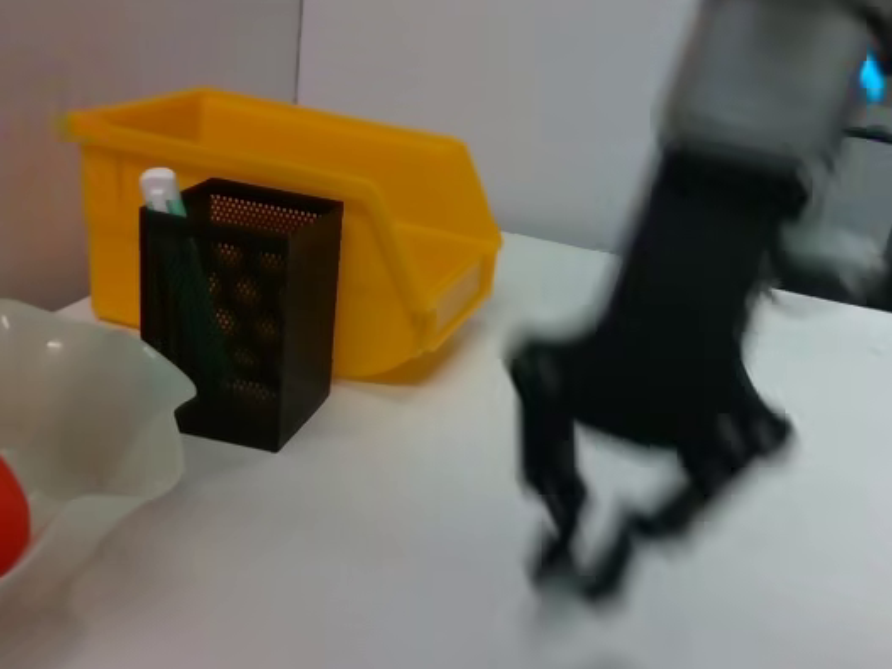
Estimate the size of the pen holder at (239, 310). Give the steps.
True size ≈ 13.1 cm
Edge pixels: (226, 441), (243, 183)
Size in pixels = √((243 - 226)² + (441 - 183)²) = 259 px
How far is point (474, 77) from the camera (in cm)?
87.6
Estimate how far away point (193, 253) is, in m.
0.463
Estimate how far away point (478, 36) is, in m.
0.862
